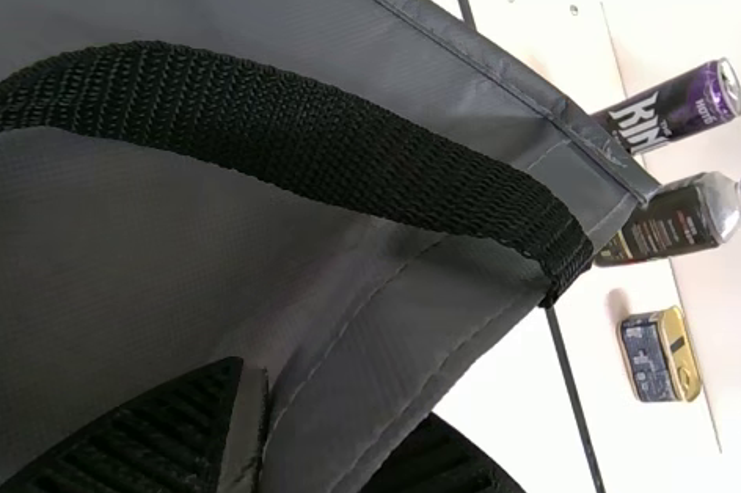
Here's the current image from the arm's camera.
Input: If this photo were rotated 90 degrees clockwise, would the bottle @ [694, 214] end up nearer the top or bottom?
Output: Bottom.
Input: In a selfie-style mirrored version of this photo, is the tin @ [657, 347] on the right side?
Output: No.
